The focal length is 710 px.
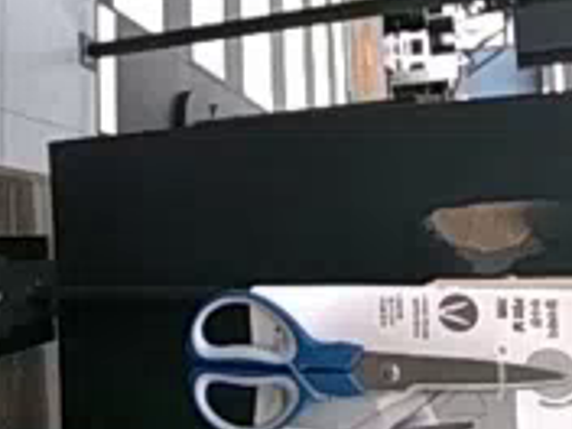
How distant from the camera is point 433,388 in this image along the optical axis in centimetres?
33.5

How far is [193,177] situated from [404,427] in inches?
8.92

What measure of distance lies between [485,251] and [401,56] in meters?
4.846

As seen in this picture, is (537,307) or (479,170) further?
(479,170)

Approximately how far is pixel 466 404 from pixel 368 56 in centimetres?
528.3

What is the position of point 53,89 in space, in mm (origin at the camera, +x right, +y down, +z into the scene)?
(-652, -352, 1886)

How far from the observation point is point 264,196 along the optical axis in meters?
0.477

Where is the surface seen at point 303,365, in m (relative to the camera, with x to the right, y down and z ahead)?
(0.007, 0.072, 0.345)

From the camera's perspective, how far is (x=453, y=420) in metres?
0.336

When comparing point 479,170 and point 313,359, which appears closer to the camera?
point 313,359

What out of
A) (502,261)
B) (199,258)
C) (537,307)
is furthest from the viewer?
(199,258)

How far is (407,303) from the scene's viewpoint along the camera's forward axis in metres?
0.346

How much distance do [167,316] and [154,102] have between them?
83.12 inches

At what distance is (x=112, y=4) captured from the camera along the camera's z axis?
221.2 centimetres

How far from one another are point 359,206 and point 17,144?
4.842 feet

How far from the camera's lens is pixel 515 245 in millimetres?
437

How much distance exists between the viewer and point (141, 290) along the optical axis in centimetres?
46.2

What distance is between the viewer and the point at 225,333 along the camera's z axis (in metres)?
0.482

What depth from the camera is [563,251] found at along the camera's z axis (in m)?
0.431

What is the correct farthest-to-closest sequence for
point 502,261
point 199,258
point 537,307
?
point 199,258
point 502,261
point 537,307

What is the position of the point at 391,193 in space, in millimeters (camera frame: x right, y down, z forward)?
(63, -14, 456)

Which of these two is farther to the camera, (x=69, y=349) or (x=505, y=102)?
(x=69, y=349)

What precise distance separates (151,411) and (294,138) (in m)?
0.217
